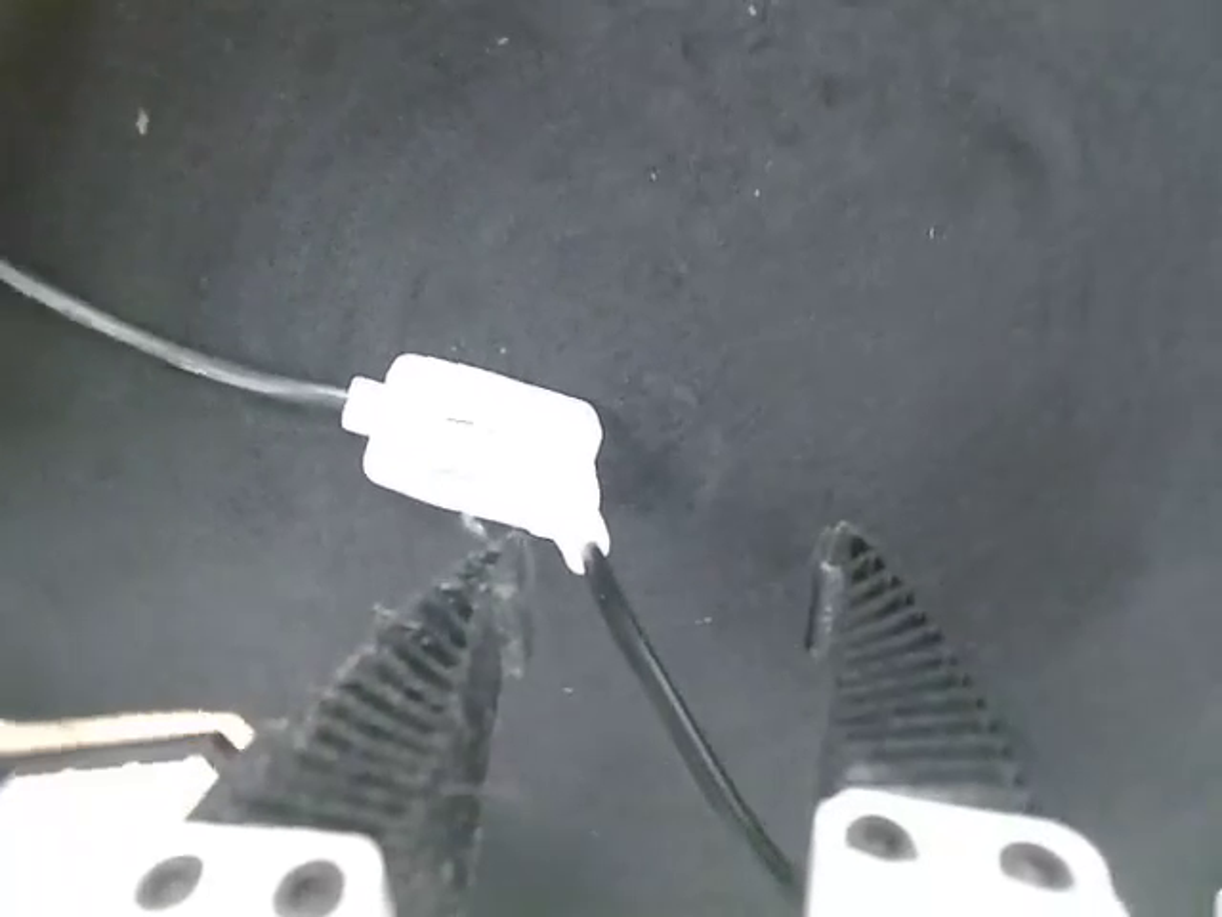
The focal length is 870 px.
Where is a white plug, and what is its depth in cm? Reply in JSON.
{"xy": [468, 440], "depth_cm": 18.9}
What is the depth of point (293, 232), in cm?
19.1
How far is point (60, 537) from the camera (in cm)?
20.5
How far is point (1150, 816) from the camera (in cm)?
26.8
